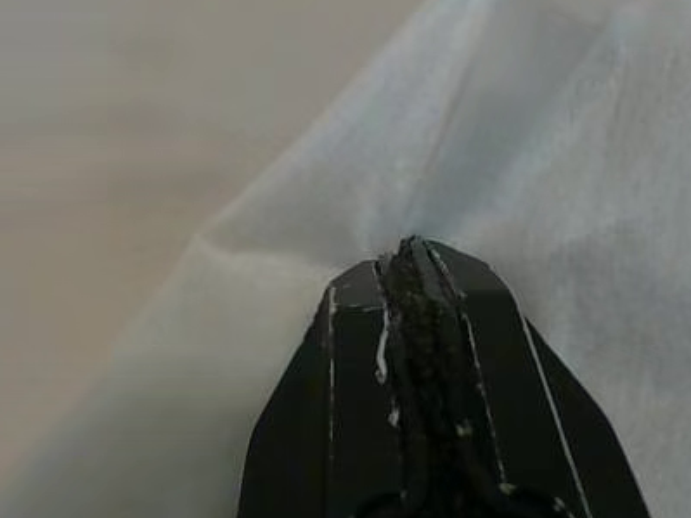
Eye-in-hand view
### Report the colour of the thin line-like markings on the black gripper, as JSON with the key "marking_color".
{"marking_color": "white"}

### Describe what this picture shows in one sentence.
A dark gripper with worn, pale-edged jaws is over a thin, whitish, creased sheet that looks like tissue or cloth, lying on a blurry beige surface.

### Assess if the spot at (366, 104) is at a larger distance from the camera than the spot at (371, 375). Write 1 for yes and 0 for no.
1

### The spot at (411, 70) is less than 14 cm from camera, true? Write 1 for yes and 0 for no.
1

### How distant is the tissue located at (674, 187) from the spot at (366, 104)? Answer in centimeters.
4.4

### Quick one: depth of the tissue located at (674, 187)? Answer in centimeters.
9.3

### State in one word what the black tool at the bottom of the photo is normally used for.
Gripping

